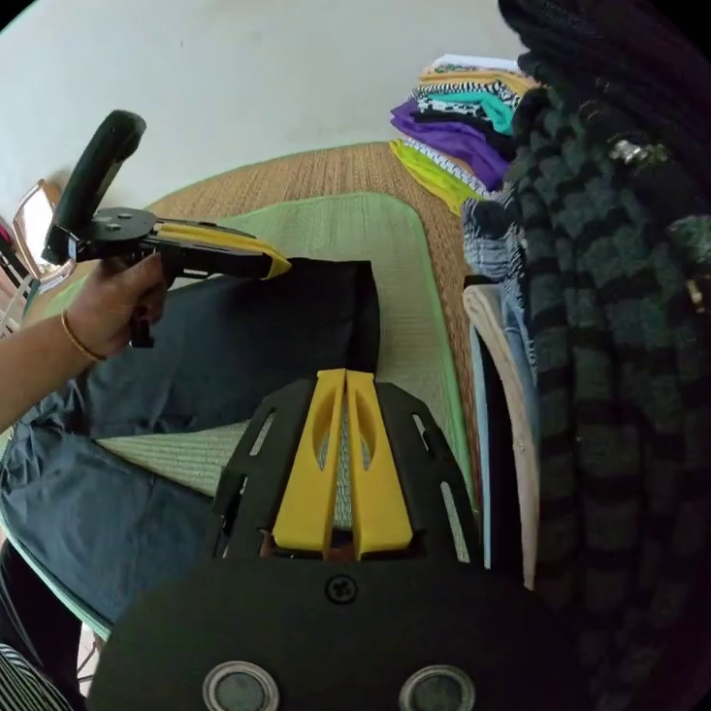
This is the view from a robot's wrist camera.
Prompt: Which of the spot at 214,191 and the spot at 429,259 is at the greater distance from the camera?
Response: spot at 214,191

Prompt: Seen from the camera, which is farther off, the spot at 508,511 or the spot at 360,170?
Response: spot at 360,170

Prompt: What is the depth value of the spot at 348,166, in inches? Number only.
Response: 18.0

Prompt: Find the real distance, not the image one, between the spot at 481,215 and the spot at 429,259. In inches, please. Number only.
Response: 6.5

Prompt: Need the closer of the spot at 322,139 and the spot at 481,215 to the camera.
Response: spot at 481,215

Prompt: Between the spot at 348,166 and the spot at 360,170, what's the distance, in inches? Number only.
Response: 1.3

